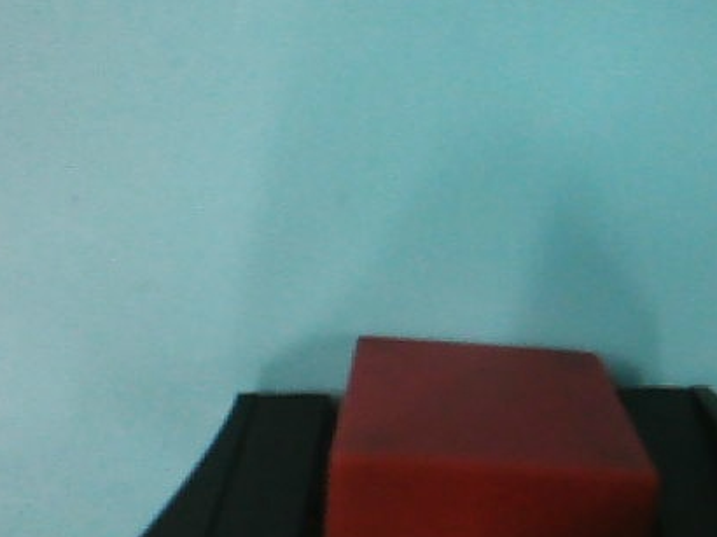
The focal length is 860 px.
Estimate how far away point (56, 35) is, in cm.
12.1
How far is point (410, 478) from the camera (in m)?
0.091
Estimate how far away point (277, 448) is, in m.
0.106
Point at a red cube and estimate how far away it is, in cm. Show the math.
Location: (478, 499)
Opposite edges: (327, 499), (651, 520)
Size in the image = √((651 − 327)² + (520 − 499)²) = 325 px
Real size ≈ 3.5 cm
Depth = focal length × real size / size in the image = 860 × 3.5 / 325 = 9.3 cm
